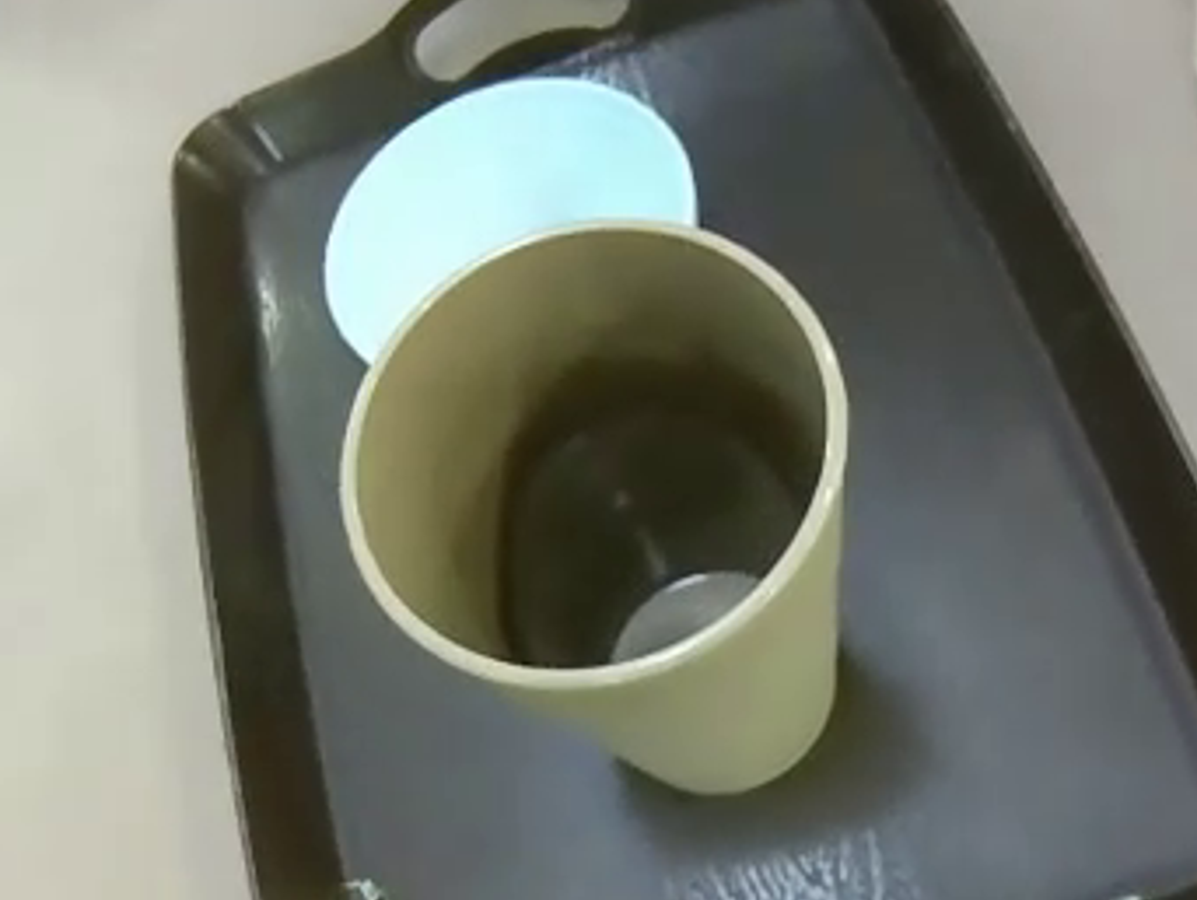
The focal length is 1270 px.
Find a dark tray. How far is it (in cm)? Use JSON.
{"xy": [1072, 733], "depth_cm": 34.0}
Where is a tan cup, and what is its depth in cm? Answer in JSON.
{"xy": [596, 446], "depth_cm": 29.5}
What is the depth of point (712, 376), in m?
0.268
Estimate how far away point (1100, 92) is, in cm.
41.7
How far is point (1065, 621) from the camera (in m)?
0.351
